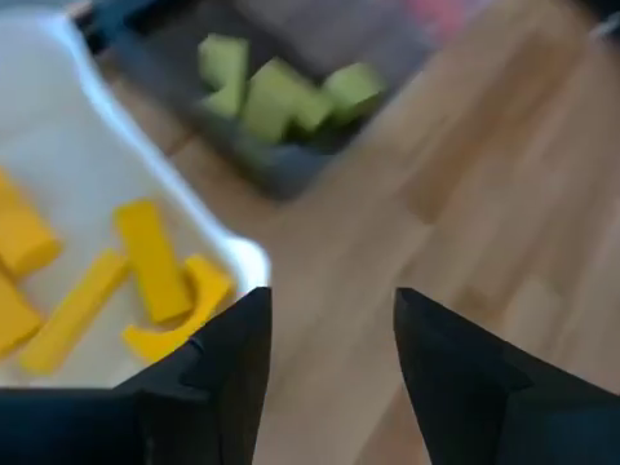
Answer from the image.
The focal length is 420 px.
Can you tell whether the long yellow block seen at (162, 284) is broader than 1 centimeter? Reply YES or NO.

YES

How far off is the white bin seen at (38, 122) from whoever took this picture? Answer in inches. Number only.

10.8

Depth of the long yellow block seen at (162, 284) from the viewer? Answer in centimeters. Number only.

24.8

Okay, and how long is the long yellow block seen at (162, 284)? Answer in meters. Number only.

0.075

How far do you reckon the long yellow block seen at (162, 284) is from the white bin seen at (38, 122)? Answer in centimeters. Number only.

14.0

